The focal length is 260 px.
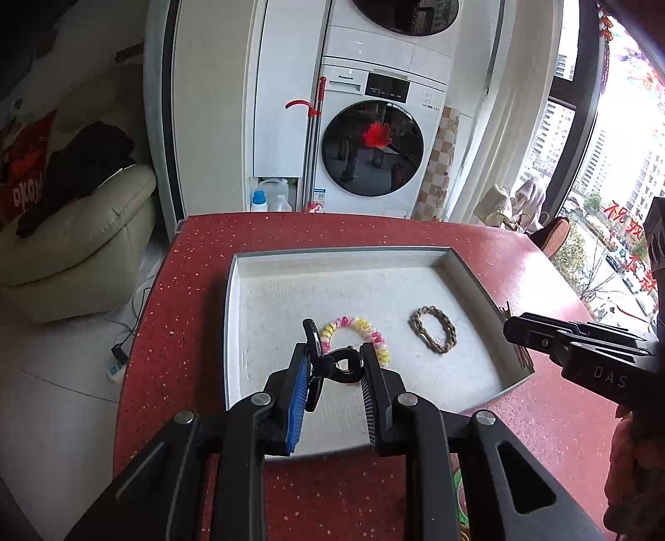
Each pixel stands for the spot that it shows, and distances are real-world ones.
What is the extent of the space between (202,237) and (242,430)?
34.5 cm

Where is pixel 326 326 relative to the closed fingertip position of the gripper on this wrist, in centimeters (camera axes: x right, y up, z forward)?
(-0.9, -0.6, 11.9)

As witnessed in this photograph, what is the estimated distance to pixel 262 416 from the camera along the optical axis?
0.229 ft

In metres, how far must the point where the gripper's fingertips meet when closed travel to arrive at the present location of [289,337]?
0.119

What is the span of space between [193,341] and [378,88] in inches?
44.70

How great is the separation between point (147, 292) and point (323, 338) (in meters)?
1.040

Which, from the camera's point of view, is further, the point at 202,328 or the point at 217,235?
the point at 217,235

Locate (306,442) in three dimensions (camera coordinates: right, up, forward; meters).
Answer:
(-0.022, -0.123, 0.172)

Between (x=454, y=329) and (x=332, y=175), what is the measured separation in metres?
1.053

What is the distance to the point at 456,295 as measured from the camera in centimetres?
31.3

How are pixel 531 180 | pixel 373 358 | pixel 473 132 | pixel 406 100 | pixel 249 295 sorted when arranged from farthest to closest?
pixel 473 132, pixel 406 100, pixel 531 180, pixel 249 295, pixel 373 358

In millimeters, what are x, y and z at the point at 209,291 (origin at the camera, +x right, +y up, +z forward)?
(-146, -8, 272)

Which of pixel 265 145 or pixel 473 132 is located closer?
pixel 265 145

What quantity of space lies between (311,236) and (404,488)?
332mm

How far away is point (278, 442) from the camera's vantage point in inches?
2.40

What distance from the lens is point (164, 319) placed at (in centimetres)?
23.3

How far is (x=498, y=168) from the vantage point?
3.069 feet

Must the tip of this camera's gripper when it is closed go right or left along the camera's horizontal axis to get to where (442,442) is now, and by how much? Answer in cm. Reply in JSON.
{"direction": "right", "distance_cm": 2.8}

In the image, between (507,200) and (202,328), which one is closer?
(202,328)

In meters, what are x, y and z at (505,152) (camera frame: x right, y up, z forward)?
(0.783, 0.605, 0.873)

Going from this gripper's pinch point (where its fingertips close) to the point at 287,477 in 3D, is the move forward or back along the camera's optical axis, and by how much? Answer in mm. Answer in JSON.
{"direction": "forward", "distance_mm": 20}

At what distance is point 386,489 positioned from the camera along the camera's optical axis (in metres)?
0.150

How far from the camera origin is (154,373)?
0.621 ft

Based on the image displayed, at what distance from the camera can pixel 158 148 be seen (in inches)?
25.73

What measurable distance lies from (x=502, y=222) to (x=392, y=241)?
2.222 feet

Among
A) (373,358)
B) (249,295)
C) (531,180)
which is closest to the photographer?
(373,358)

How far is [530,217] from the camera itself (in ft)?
2.435
